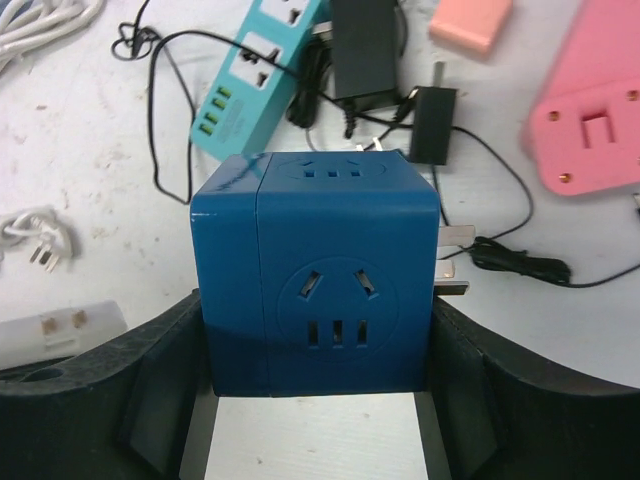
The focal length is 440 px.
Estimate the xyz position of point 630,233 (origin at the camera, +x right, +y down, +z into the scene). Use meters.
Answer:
(0.202, -0.004, 0.277)

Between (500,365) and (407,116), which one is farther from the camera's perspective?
(407,116)

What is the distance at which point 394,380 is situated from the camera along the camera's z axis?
4.60 inches

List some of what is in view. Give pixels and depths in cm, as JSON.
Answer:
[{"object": "teal power strip", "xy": [256, 81], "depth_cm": 32.0}, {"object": "dark blue cube socket", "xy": [315, 271], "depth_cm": 10.5}]

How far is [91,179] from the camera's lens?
411 mm

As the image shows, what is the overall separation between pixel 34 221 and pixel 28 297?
0.288ft

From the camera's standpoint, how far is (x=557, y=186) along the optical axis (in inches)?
9.71

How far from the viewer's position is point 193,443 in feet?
0.349

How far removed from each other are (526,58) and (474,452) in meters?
0.287

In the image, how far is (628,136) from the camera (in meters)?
0.233

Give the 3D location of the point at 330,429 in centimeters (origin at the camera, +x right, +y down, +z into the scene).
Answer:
(0.9, 15.3, 34.9)

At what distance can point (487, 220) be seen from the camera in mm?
304

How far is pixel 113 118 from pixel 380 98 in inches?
10.01

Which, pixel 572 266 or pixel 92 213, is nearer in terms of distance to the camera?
pixel 572 266

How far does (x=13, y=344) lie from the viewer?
0.197 meters

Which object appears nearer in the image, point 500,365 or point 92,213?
point 500,365

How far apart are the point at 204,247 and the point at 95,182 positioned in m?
0.362

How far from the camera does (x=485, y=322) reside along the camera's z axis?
30.8cm
